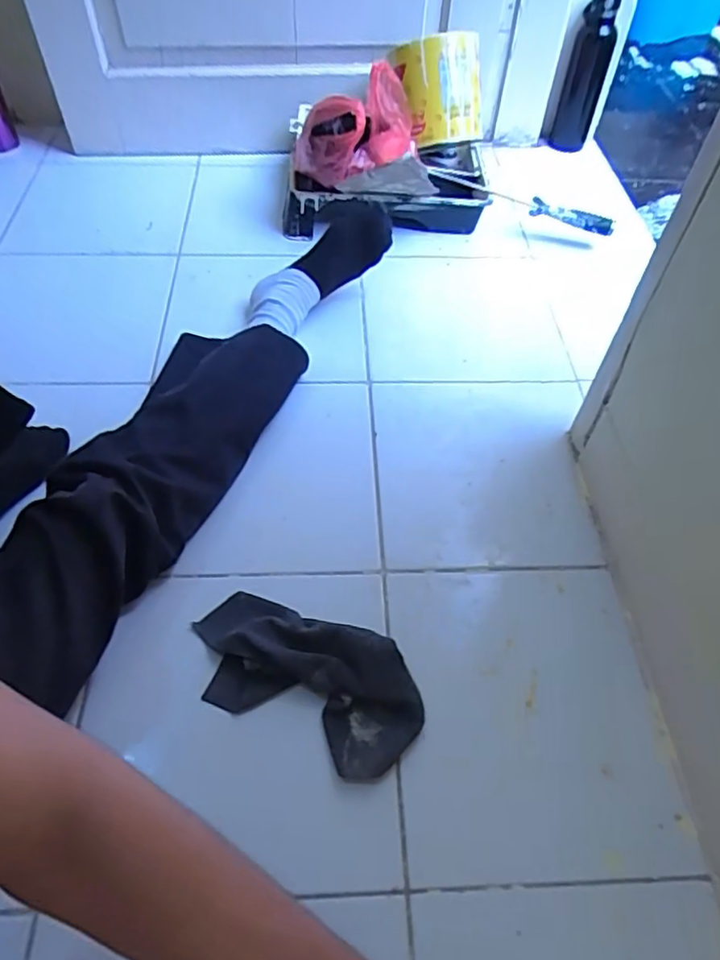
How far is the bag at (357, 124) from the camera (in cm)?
95.5
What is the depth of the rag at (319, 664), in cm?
60.1
